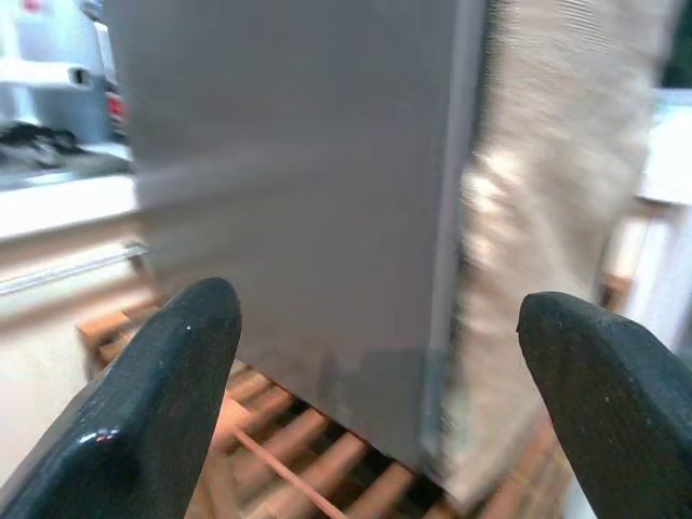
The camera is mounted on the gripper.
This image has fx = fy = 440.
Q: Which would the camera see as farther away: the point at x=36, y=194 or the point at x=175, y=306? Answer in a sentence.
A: The point at x=36, y=194 is farther.
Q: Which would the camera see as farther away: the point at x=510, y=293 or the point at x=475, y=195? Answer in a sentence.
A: The point at x=510, y=293 is farther.
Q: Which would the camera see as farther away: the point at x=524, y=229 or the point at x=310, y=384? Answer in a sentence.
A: The point at x=310, y=384 is farther.
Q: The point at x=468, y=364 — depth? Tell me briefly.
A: 0.274 m from the camera.
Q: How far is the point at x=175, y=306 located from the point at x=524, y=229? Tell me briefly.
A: About 0.226 m.
